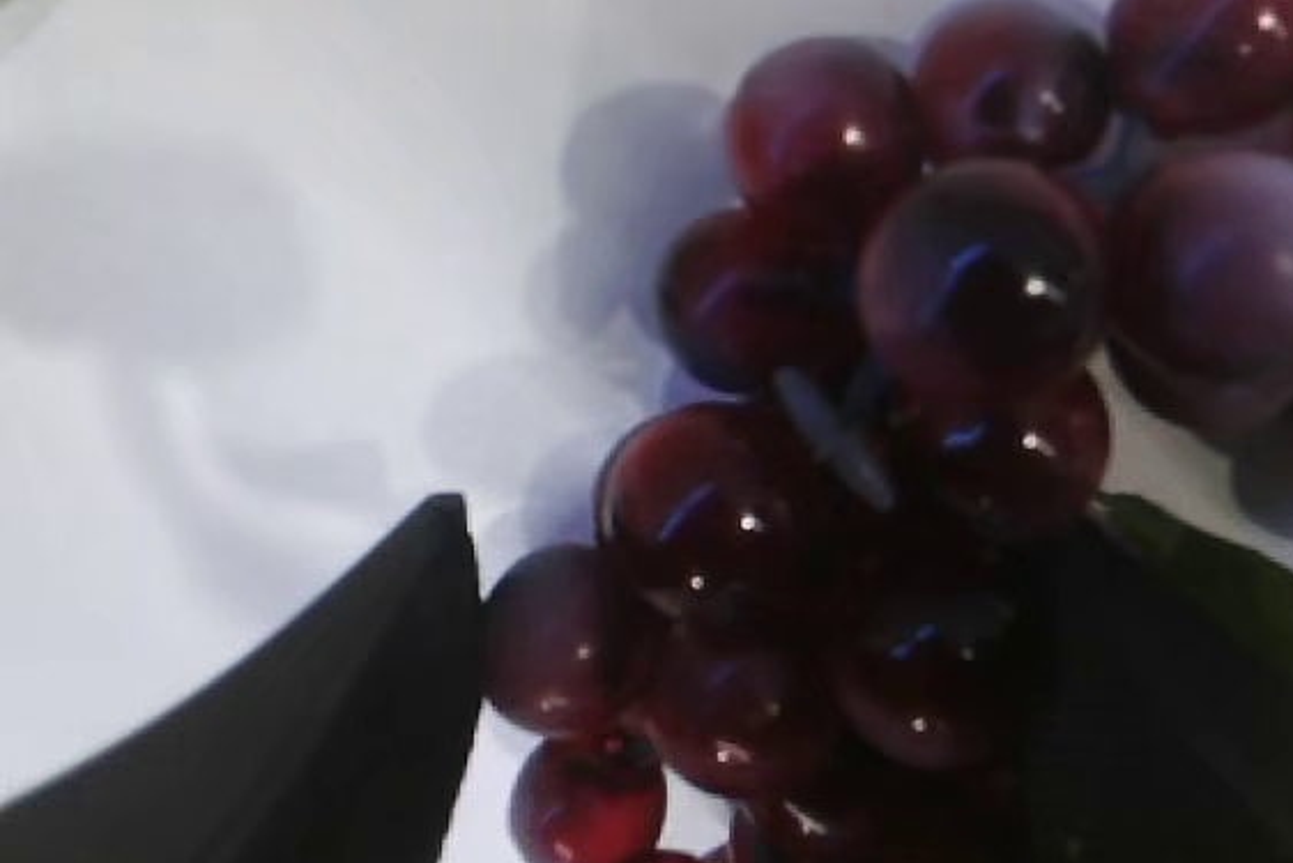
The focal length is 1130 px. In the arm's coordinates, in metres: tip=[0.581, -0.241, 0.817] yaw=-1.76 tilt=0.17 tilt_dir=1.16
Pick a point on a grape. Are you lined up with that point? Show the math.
Grape: pixel (1225, 17)
Spot straight below the gripper: (730, 523)
Offset right in the picture ≈ 0.040 m
Offset up in the picture ≈ 0.056 m
Picture right, in the arm's axes = (cos(yaw), sin(yaw)) = (cos(-1.76), sin(-1.76)) = (-0.188, -0.982)
Picture up, in the arm's axes = (-sin(yaw), cos(yaw)) = (0.982, -0.188)
Move = offset right × picture right + offset up × picture up = 0.040 × (-0.188, -0.982) + 0.056 × (0.982, -0.188) = (0.047, -0.050) m
Goal = tip + move = (0.581, -0.241) + (0.047, -0.050) = (0.628, -0.291) m
Length of the move = √(0.047² + (-0.050)²) = 0.069 m
Lined up (within 0.02 m)? 0.069 ≥ 0.02, so no
